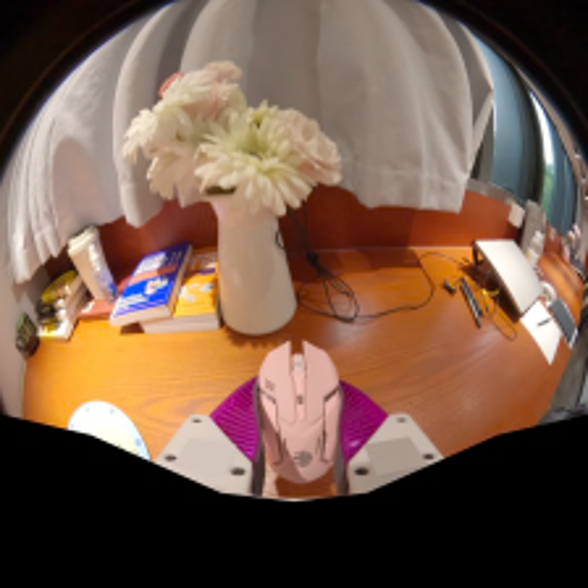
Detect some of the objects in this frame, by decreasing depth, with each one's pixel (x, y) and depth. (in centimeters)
1. yellow book: [198, 303], 35.8 cm
2. blue book: [150, 292], 34.9 cm
3. white vase: [255, 279], 30.9 cm
4. white flower bouquet: [203, 137], 15.8 cm

